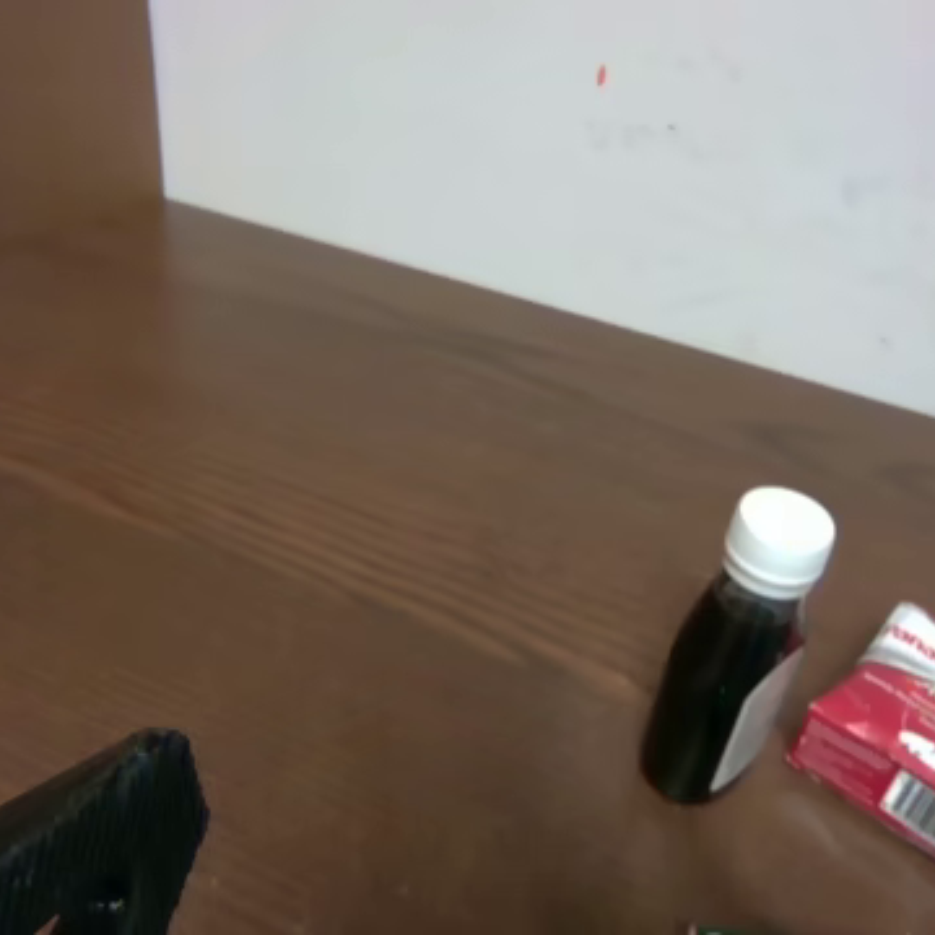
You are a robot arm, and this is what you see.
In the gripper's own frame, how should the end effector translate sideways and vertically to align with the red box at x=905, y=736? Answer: You'd move 112 mm to the right and 136 mm down.
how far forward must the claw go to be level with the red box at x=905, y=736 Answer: 147 mm from the fingertips.
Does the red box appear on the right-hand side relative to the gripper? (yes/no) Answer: Yes.
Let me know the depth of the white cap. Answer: Somewhere near 239 mm.
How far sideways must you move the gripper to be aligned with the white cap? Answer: Around 57 mm to the right.
